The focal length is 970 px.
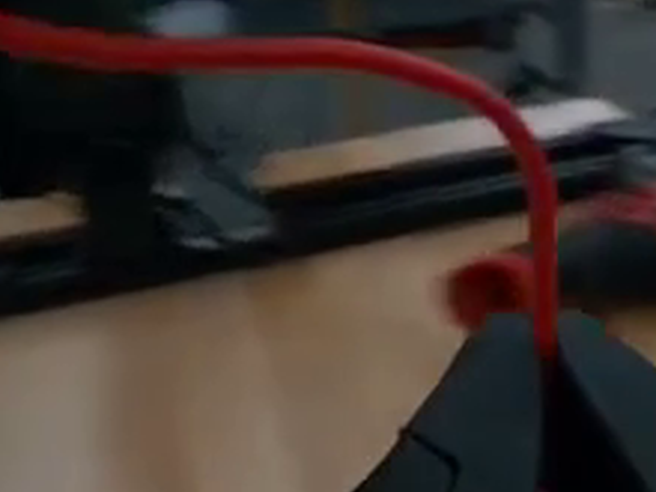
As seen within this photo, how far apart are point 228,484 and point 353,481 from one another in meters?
0.054

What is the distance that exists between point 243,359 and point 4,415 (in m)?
0.116

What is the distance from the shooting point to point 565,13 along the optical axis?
260.4 centimetres

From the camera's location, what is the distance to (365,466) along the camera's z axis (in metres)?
0.424

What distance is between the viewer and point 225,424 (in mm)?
464

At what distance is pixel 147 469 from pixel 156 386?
6.3 cm

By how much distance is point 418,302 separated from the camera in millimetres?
540

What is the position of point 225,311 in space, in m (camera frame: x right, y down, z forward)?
(-0.055, 0.036, 0.558)

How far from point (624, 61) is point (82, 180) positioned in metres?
3.063

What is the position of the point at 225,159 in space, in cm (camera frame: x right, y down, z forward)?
(-6.9, -6.1, 68.2)

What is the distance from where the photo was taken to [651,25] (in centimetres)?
365.8

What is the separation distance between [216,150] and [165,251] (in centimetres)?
12.4

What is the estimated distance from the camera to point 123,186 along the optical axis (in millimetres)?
579

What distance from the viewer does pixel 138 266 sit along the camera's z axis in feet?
1.948

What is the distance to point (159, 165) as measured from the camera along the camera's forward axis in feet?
1.920

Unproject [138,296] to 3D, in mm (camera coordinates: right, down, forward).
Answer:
(-108, 29, 585)

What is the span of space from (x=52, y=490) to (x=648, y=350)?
283 millimetres

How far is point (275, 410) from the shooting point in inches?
18.52
